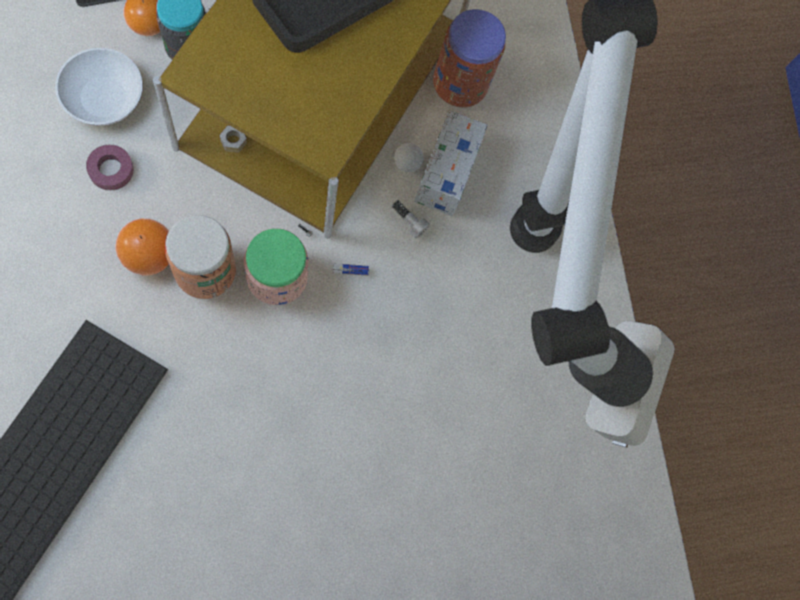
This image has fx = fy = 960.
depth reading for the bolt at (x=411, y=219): 1.38 m.
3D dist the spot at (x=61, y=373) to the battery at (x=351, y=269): 0.41 m.
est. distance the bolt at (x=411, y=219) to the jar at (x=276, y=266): 0.22 m.
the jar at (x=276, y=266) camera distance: 1.26 m.
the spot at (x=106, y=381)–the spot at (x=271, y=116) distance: 0.41 m.
